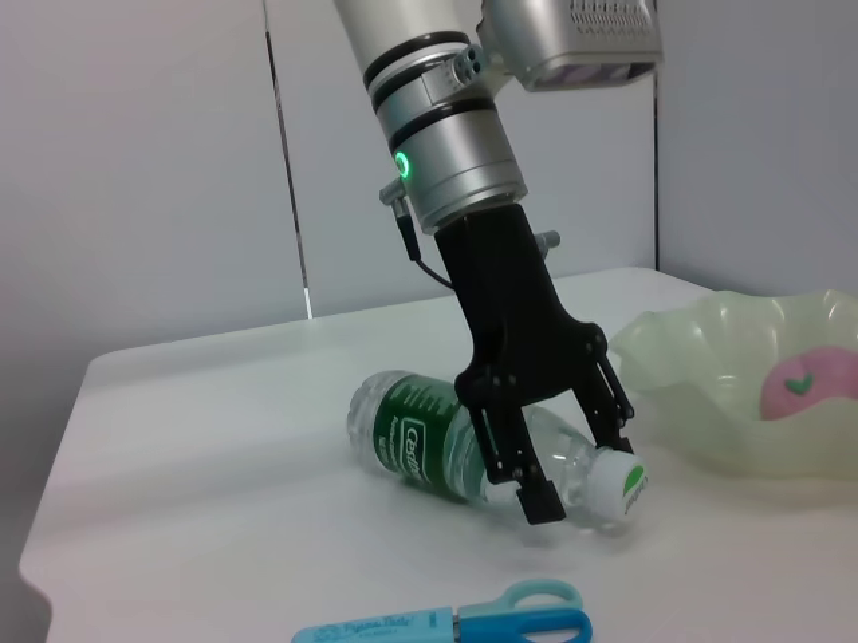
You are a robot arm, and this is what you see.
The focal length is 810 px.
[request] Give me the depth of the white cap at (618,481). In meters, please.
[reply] about 0.387 meters
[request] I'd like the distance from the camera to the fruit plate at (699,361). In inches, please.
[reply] about 22.0 inches
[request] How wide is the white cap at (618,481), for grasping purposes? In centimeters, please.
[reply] about 2.6 centimeters
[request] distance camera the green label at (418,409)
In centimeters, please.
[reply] about 45.4 centimeters
